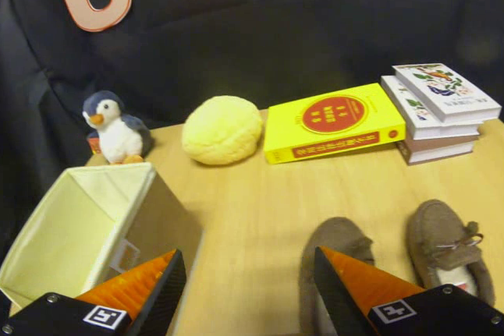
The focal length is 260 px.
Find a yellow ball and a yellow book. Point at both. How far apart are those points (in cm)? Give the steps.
Yellow ball: at (221, 129), depth ≈ 46.3 cm
Yellow book: at (332, 122), depth ≈ 46.6 cm
Difference across the image ≈ 20.9 cm
Depth difference = 46.6 − 46.3 = 0.3 cm
Total distance = √(difference across the image² + depth difference²) = √(20.9² + 0.3²) = 20.9 cm
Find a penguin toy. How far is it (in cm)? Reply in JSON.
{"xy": [115, 128], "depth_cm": 54.5}
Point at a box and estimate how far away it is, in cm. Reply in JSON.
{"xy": [84, 225], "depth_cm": 35.4}
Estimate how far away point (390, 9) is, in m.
0.487
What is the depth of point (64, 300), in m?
0.064
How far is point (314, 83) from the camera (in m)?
0.664
